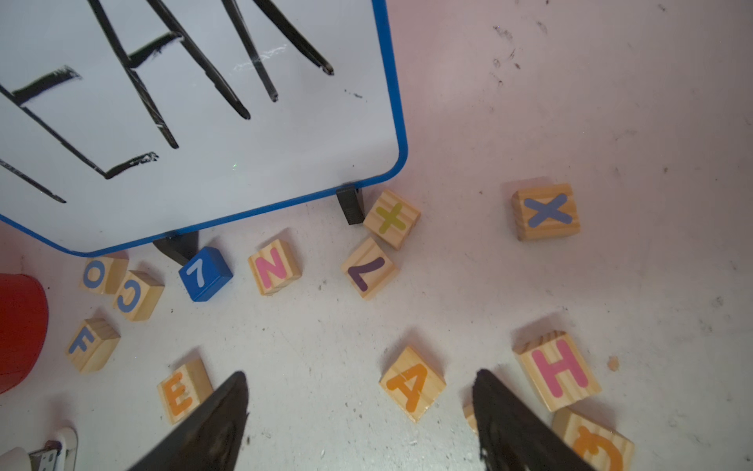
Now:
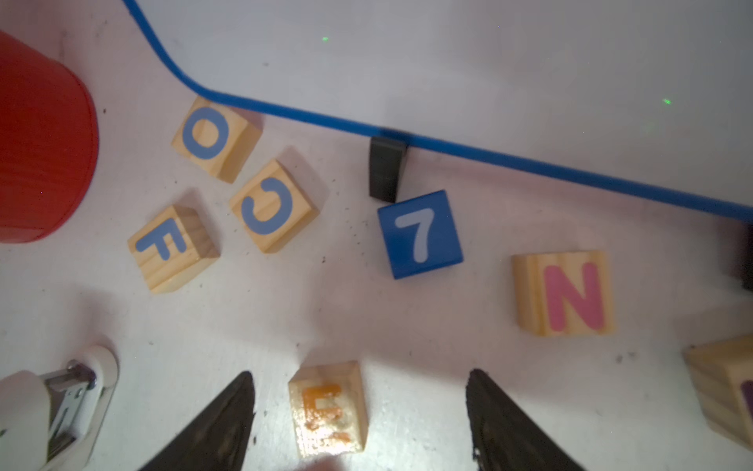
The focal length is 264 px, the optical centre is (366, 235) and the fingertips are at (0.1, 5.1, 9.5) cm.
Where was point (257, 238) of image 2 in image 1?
[127, 314]
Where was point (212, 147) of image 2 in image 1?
[98, 279]
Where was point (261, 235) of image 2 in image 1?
[128, 312]
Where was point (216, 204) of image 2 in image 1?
[112, 309]
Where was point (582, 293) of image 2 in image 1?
[274, 264]
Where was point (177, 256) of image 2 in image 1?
[90, 345]
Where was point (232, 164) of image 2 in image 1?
[112, 283]
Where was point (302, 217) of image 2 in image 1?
[147, 292]
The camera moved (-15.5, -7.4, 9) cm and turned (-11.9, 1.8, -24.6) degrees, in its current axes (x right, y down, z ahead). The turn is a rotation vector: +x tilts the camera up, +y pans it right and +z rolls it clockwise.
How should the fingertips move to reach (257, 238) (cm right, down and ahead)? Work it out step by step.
Same point in image 1: (127, 314)
Lens distortion: small
Without the rotation = (127, 314) rotated by (11.9, -1.8, 24.6) degrees = (112, 150)
Shift in x = 112 - 257 = -145 px
Pixels from centre = 112 - 366 = -254 px
Depth = (focal length * move right - pixels from centre * move ahead) / shift = (264 * (-15.5) - (-254) * 9) / (-145) = (-4092 - (-2286)) / (-145) = -1806 / (-145) = 12.5 cm
Right of the camera = (x - centre x) * depth / focal length = (257 - 366) * 12.5 / 264 = -5.2 cm
Down from the camera = (y - centre y) * depth / focal length = (238 - 235) * 12.5 / 264 = 0.1 cm
Offset = (right, down, depth) - fingertips = (-5.2, 0.1, 12.5) - (0.1, 5.1, 9.5) = (-5.3, -5.0, 3.0) cm
Between the fingers? no
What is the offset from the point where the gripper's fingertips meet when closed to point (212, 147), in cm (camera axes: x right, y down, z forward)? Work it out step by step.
Same point in image 1: (98, 279)
Lens distortion: small
Without the rotation = (98, 279) rotated by (11.9, -1.8, 24.6) degrees = (90, 101)
Shift in x = 90 - 212 = -122 px
Pixels from centre = 90 - 366 = -276 px
Depth = (focal length * move right - pixels from centre * move ahead) / shift = (264 * (-15.5) - (-276) * 9) / (-122) = (-4092 - (-2484)) / (-122) = -1608 / (-122) = 13.2 cm
Right of the camera ≈ -7.7 cm
Down from the camera ≈ -4.1 cm
Offset = (right, down, depth) - fingertips = (-7.7, -4.1, 13.2) - (0.1, 5.1, 9.5) = (-7.8, -9.2, 3.7) cm
Between the fingers? no
